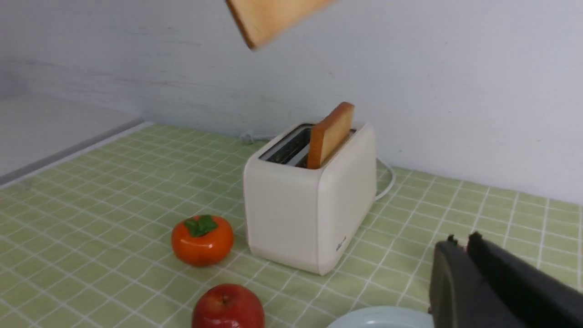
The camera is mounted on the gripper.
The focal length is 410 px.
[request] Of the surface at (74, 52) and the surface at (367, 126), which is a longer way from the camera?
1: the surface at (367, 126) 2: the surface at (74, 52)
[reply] 2
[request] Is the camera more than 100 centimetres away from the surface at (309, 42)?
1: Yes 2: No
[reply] 2
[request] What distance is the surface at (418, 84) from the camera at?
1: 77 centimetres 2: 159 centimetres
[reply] 1
